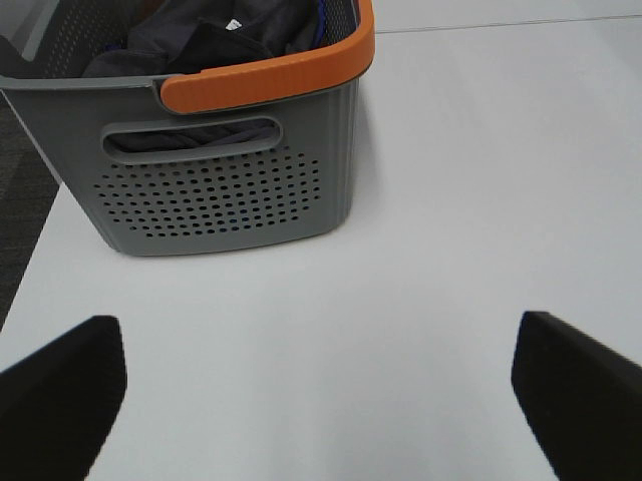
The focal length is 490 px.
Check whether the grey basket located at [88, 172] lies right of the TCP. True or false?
False.
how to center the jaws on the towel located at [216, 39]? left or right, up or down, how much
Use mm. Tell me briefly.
Adjust 97 mm to the left and 63 mm up.
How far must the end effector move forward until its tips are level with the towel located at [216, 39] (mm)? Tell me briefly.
The towel located at [216, 39]: 432 mm.
